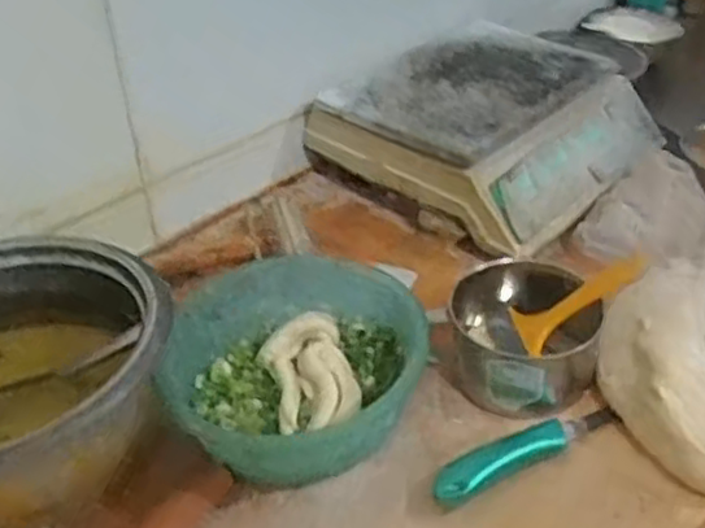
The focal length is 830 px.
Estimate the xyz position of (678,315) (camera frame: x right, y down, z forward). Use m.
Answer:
(0.299, 0.048, 0.733)

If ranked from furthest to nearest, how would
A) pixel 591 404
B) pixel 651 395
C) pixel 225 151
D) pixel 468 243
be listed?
pixel 225 151
pixel 468 243
pixel 591 404
pixel 651 395

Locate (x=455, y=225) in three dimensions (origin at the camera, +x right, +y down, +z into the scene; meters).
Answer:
(0.112, -0.043, 0.900)

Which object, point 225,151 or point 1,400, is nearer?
point 1,400

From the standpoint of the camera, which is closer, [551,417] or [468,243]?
[551,417]

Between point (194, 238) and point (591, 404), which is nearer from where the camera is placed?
point (591, 404)

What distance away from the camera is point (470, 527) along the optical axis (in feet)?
2.118

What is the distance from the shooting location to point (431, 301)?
0.868m

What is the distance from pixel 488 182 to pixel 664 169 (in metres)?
0.212

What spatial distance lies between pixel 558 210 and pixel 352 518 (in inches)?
16.15

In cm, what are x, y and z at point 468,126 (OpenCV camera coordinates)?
(12.5, -14.9, 88.3)

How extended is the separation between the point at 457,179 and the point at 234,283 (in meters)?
0.255

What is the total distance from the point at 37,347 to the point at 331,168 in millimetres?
405

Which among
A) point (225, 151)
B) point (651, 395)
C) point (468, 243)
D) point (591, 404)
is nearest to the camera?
point (651, 395)

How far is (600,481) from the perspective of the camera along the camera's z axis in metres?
0.671

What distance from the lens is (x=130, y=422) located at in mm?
659

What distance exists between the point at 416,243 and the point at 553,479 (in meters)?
0.335

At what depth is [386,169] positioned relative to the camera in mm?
936

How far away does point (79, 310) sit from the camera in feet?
2.579

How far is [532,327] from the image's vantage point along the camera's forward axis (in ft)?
2.446

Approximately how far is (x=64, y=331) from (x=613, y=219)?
548 millimetres

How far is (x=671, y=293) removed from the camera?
75.7cm

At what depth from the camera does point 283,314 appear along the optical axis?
0.803m
